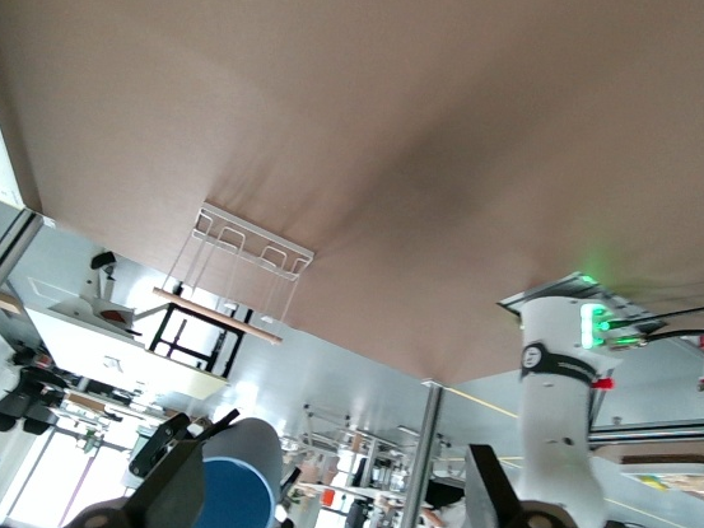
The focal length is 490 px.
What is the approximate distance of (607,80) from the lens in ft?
1.615

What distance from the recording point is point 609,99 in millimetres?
510

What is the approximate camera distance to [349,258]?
0.970 metres

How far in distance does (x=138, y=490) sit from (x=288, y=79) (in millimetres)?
572

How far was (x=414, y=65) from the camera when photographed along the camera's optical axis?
545 millimetres

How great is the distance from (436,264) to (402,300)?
0.193 meters

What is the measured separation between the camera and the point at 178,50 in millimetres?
626

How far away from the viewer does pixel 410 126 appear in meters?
0.625

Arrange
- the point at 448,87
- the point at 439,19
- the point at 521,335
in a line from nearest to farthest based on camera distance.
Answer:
the point at 439,19 < the point at 448,87 < the point at 521,335

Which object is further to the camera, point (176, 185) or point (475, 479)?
point (176, 185)

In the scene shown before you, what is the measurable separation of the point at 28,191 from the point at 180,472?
1.196 metres

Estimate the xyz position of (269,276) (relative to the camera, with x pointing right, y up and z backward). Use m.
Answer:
(-0.187, -0.030, -1.129)

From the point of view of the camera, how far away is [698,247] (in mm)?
661

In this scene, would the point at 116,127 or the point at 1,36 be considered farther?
the point at 116,127

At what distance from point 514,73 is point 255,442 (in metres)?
0.443

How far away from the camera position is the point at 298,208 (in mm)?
860

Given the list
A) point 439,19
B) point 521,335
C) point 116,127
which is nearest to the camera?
point 439,19

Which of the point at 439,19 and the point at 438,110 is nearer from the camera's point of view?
the point at 439,19

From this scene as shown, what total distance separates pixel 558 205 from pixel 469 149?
0.155 m

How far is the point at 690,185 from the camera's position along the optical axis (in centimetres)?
57.2

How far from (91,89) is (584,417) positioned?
0.897 meters

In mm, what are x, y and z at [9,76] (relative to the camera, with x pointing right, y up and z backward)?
(-518, 283, -772)

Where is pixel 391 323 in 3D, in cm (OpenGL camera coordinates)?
(9.7, -14.6, -119.5)
